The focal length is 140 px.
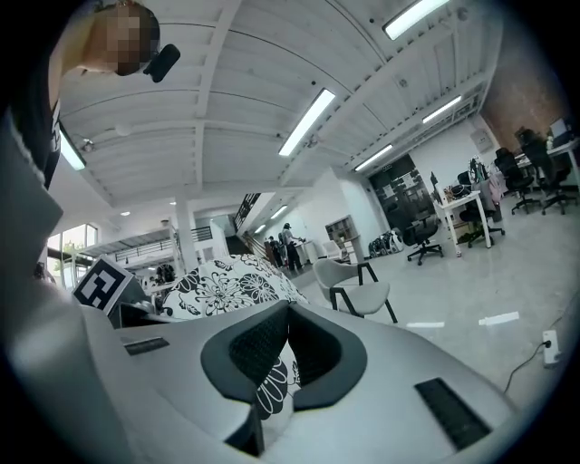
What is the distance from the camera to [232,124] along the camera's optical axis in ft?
5.15

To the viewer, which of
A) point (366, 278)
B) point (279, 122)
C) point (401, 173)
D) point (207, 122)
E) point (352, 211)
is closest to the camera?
point (207, 122)

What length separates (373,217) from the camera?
4.12 meters

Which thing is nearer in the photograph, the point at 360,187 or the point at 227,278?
the point at 227,278

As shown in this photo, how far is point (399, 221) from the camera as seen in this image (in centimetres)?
203.7

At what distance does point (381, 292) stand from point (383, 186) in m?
5.39

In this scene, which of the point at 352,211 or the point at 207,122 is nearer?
the point at 207,122

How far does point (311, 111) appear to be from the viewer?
1367 millimetres

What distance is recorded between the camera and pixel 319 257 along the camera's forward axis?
448.9 cm

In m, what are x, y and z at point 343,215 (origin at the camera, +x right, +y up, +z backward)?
(1.455, 0.464, -3.576)

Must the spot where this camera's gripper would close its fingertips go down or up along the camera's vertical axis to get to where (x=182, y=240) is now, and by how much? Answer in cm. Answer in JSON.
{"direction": "down", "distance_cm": 9.9}

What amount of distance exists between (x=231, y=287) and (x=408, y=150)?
19.407 feet

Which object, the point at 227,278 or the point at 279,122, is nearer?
the point at 227,278

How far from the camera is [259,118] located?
162.6cm

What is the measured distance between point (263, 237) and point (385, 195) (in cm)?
550.2

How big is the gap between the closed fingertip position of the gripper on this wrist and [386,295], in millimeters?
984

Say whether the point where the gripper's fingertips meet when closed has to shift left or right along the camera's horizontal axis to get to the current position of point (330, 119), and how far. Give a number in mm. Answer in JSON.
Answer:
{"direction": "right", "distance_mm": 707}

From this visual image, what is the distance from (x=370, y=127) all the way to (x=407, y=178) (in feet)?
9.50

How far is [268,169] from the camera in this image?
3004 mm

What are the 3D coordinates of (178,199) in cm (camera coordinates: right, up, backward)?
(-215.1, 62.5, -217.6)

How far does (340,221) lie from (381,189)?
2861 mm

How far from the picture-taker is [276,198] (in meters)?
4.24

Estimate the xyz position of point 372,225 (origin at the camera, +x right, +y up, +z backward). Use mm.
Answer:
(2507, 216, -3852)

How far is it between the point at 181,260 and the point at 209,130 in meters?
2.18

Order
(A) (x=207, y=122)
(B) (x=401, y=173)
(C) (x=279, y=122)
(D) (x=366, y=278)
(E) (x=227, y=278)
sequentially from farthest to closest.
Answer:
(B) (x=401, y=173), (D) (x=366, y=278), (C) (x=279, y=122), (A) (x=207, y=122), (E) (x=227, y=278)

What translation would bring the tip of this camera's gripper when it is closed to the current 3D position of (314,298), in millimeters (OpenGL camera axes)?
(449, -1155, -2218)

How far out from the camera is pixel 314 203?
4.31 metres
